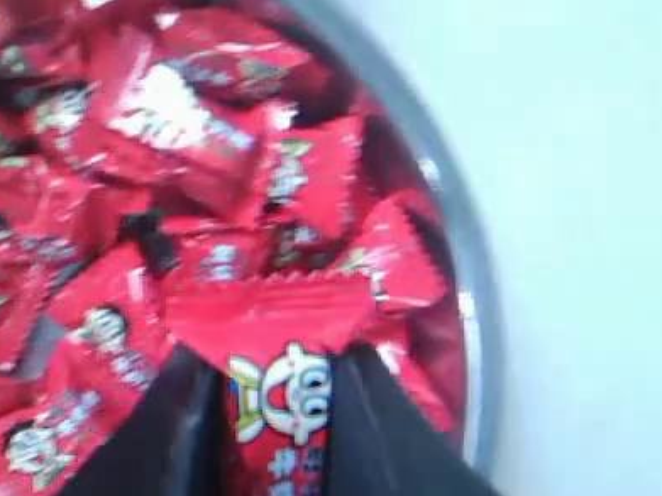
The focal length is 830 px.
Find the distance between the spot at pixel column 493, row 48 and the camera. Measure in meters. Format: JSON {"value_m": 0.220}
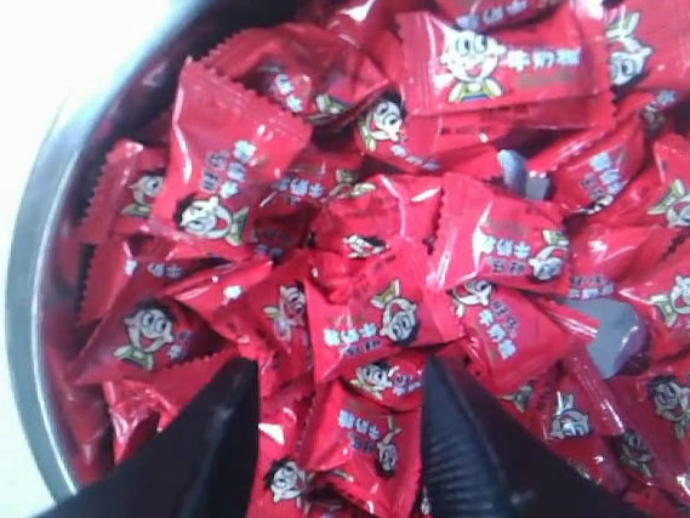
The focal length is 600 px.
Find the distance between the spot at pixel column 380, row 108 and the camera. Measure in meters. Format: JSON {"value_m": 0.139}
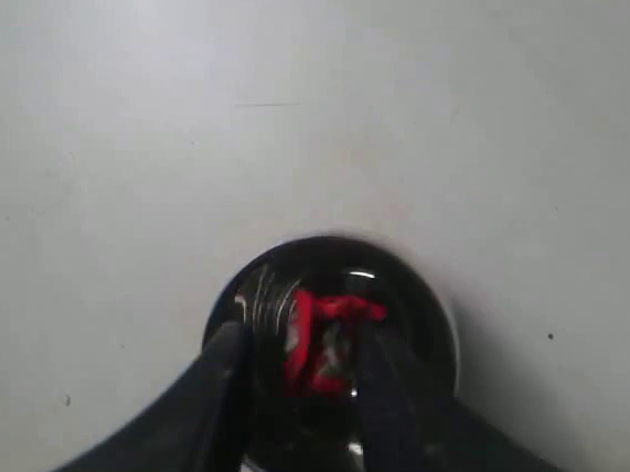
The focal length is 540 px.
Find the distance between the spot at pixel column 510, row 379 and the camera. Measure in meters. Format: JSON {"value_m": 0.208}
